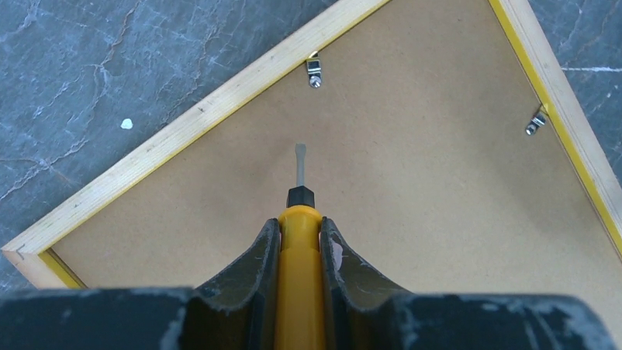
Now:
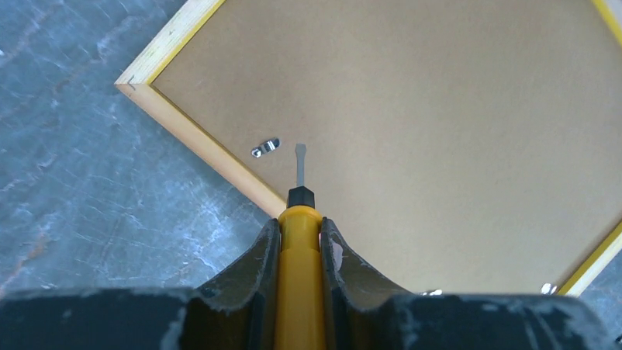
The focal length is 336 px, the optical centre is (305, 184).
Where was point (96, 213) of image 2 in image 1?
out of view
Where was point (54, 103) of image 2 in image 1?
out of view
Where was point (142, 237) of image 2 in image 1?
out of view
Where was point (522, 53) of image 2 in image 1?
[547, 188]
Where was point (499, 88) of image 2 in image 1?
[519, 234]
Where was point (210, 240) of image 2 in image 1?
out of view
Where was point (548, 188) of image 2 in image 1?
hidden
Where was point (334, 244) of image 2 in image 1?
on the gripper
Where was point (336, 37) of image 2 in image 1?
hidden
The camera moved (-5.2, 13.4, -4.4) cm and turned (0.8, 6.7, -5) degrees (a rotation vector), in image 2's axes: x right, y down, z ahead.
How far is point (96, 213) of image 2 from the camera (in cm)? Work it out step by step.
Match in image 1: out of view, so can't triangulate
Estimated depth ≈ 25.5 cm
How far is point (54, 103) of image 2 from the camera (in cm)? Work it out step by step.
Match in image 1: out of view, so can't triangulate
Estimated depth ≈ 23.7 cm
